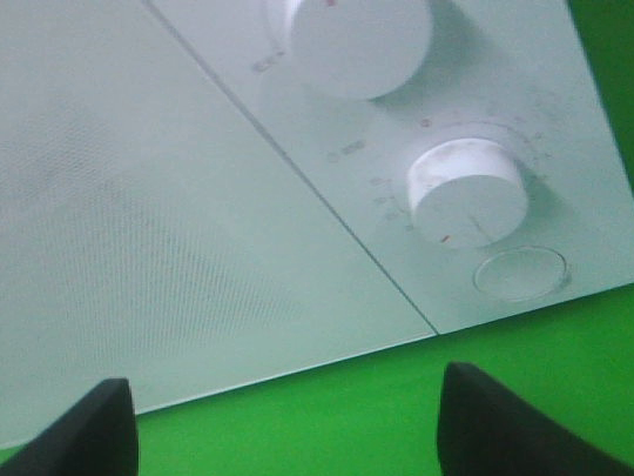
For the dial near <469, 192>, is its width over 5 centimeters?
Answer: No.
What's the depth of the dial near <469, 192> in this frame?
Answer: Approximately 18.8 centimeters.
